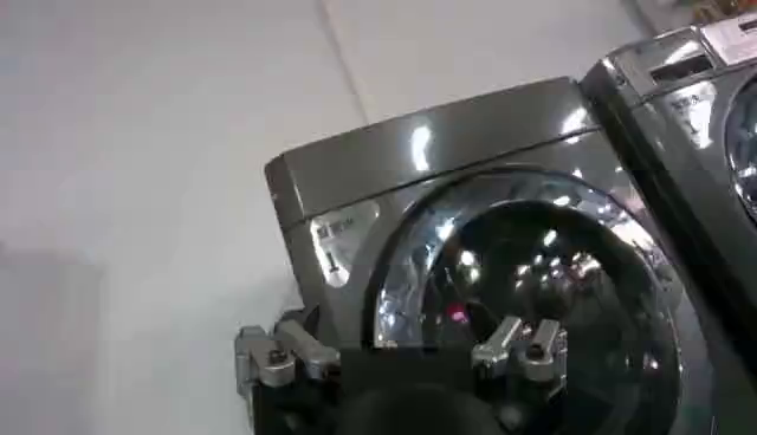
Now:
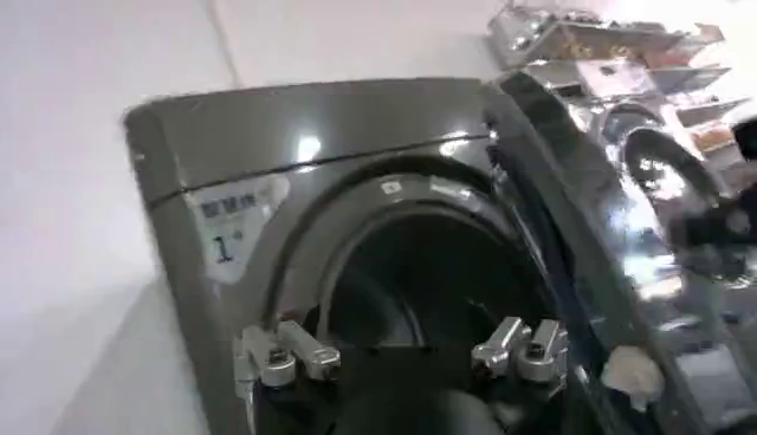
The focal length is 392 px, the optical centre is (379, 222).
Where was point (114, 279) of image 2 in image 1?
[274, 271]
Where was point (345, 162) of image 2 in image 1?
[432, 181]
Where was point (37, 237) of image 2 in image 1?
[224, 240]
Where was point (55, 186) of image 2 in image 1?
[232, 201]
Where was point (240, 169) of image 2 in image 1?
[343, 199]
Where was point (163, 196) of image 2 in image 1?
[290, 225]
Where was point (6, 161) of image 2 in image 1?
[203, 185]
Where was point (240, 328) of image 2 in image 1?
[346, 320]
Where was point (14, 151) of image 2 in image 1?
[207, 178]
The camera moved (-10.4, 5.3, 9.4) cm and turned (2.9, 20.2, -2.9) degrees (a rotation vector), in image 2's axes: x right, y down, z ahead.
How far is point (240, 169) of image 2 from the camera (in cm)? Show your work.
In image 1: (343, 199)
Lens distortion: small
Without the rotation = (343, 199) rotated by (-2.9, -20.2, 2.9) degrees = (194, 212)
Parallax in x = 194 − 240 = -46 px
Pixels from centre = 194 − 379 = -185 px
Depth = (focal length × move right − pixels from centre × move ahead) ÷ parallax = (392 × (-10.4) − (-185) × 9.4) ÷ (-46) = (-4076.8 − (-1739)) ÷ (-46) = -2337.8 ÷ (-46) = 50.8 cm
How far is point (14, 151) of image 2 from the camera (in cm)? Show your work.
In image 1: (207, 178)
Lens distortion: small
Without the rotation = (207, 178) rotated by (-2.9, -20.2, 2.9) degrees = (7, 174)
Parallax in y = 174 − 151 = 23 px
Pixels from centre = 174 − 222 = -48 px
Depth = (focal length × move down − pixels from centre × move ahead) ÷ parallax = (392 × 5.3 − (-48) × 9.4) ÷ 23 = (2077.6 − (-451.2)) ÷ 23 = 2528.8 ÷ 23 = 109.9 cm
